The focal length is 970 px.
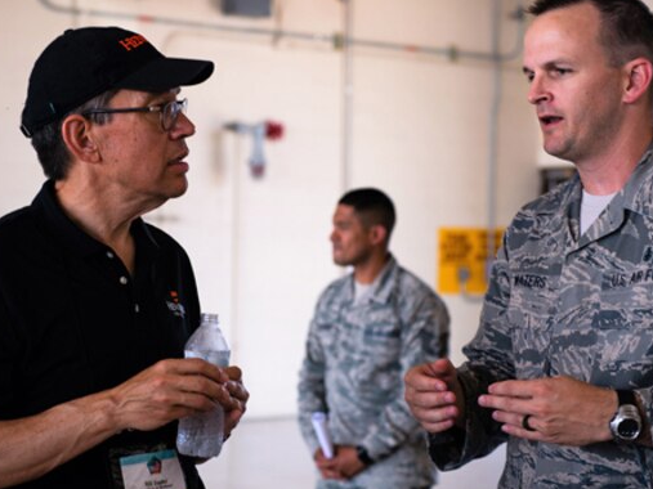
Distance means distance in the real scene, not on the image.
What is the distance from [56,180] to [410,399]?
2.88 feet

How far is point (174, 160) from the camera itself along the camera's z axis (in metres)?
2.04

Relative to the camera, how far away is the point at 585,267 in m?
2.02

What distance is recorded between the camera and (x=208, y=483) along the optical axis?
5.90m

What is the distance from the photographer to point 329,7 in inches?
312

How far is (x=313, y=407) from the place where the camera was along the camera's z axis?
4.03 meters

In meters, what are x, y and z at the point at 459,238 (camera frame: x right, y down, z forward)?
(1.19, -0.05, 8.64)

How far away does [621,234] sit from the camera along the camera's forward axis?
1980 millimetres

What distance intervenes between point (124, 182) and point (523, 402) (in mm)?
899

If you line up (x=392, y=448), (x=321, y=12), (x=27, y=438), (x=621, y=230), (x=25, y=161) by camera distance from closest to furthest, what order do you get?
(x=27, y=438) → (x=621, y=230) → (x=392, y=448) → (x=25, y=161) → (x=321, y=12)

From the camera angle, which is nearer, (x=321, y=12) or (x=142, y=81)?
(x=142, y=81)

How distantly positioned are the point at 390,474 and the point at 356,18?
5152 mm

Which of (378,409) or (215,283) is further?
(215,283)

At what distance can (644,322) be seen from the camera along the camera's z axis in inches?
74.3

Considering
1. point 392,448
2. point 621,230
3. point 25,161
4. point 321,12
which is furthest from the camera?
point 321,12

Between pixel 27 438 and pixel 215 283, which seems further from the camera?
pixel 215 283

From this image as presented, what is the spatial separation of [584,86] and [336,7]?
6187 millimetres

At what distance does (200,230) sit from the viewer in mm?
7414

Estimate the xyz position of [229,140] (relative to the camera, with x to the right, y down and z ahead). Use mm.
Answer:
(-747, -802, 7493)

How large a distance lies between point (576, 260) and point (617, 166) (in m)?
0.22

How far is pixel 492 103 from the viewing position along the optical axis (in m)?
8.78

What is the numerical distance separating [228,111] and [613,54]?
5.65m

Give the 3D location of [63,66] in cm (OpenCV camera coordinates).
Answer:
(-51, -35, 190)
